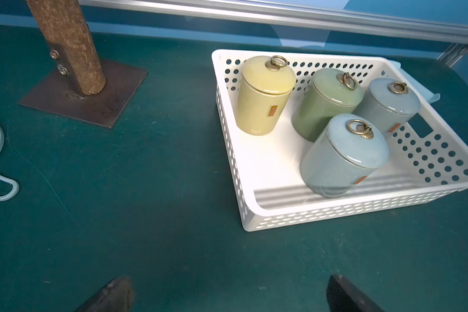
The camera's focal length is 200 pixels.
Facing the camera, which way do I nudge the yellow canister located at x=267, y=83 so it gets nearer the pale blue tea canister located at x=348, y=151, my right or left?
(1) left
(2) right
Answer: 1
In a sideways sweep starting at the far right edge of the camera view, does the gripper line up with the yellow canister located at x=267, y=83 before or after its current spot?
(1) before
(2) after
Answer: 1
